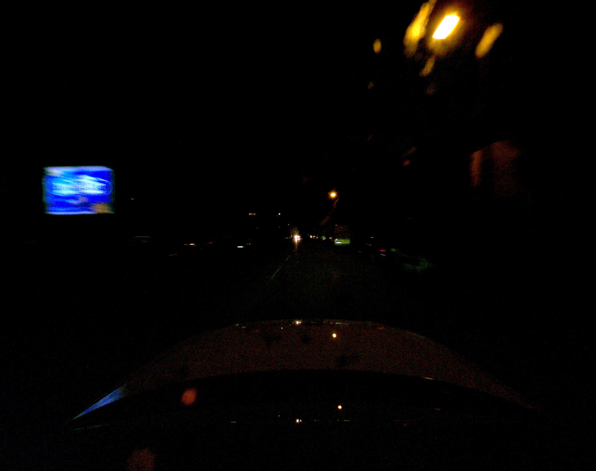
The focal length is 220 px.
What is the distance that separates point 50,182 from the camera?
12169 mm

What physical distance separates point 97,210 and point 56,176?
296 cm

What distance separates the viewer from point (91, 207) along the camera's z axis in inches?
478

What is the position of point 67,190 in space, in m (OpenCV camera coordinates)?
(-12.81, -2.38, 12.18)

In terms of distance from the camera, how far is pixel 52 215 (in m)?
12.0

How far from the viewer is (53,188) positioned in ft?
39.9

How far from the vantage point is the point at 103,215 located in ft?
39.3

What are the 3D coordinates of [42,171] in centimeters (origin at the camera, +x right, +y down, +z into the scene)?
(-1481, -351, 1274)

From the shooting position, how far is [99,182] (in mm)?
12132

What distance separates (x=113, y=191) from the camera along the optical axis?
39.6 feet

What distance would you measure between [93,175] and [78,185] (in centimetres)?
104

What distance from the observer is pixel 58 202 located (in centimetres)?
1221

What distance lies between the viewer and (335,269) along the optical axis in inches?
370

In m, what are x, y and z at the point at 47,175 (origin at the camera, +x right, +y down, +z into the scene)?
(-13.86, -3.17, 12.12)
